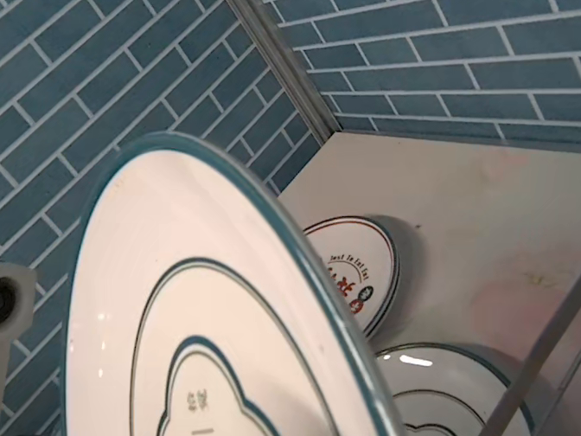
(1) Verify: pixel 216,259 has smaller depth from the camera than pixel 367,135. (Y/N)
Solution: Y
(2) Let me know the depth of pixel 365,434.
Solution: around 8.5 cm
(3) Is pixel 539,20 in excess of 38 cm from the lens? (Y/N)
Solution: Y
